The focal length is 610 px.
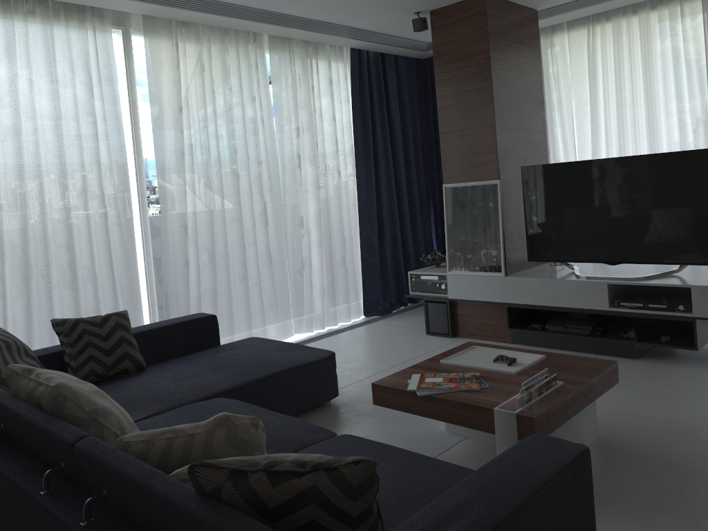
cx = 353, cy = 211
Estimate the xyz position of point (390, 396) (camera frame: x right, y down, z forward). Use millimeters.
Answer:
(160, 819, 2696)

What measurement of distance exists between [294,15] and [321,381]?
267 cm

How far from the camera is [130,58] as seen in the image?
434 centimetres

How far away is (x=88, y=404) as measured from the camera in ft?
6.40

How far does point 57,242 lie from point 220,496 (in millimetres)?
3120

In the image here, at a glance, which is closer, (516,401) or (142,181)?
(516,401)

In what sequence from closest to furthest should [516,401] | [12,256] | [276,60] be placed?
[516,401], [12,256], [276,60]

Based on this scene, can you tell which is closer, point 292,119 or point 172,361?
point 172,361

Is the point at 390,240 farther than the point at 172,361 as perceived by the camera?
Yes

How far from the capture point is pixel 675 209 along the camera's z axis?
378 cm

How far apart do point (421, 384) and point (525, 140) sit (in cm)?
265

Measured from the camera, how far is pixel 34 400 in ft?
6.56

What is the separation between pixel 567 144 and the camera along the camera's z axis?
562cm

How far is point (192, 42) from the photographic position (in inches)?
180

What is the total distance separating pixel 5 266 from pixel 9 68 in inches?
46.7

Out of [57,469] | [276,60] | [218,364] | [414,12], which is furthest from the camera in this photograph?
[276,60]

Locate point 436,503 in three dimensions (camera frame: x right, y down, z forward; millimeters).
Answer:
(184, 653, 1363)

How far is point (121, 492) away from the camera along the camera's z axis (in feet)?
4.85

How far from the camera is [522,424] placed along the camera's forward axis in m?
2.25

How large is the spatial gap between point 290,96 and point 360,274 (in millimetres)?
1797

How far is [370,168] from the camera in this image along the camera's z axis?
587cm

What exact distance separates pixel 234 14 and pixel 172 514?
3732 mm

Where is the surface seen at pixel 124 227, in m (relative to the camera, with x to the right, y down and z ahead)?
(-1.57, 0.12, 4.18)
